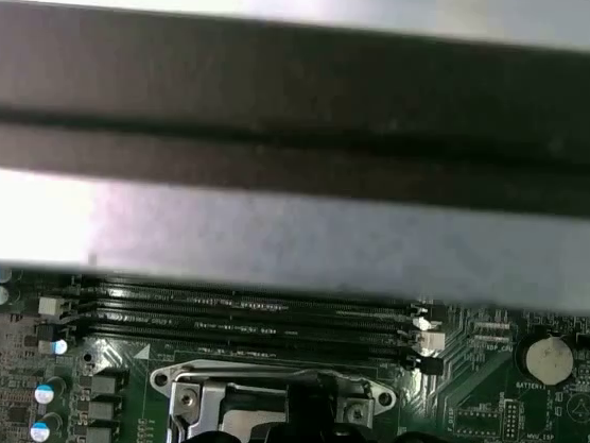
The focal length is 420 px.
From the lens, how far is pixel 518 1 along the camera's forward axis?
0.203 metres

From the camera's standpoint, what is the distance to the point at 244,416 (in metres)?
0.165

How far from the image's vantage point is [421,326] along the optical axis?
0.168m

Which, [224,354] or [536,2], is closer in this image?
[224,354]

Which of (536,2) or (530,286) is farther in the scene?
(536,2)

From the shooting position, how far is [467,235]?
1.12 inches

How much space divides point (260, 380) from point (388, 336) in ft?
0.186

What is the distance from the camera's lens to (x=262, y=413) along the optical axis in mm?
166

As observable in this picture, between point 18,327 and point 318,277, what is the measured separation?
0.628 ft

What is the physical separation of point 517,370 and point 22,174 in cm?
20.2

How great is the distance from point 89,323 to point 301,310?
89 mm

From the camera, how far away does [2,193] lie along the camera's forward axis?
2.8 centimetres

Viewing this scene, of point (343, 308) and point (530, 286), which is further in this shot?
point (343, 308)

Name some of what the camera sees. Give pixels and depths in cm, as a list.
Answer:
- coin battery (547,356): 17.5 cm

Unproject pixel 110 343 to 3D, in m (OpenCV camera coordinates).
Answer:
(-0.078, 0.052, 0.173)

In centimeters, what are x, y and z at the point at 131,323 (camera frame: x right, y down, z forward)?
(-6.9, 4.3, 17.3)

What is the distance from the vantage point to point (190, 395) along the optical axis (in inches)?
6.60

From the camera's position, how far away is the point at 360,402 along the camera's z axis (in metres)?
0.171
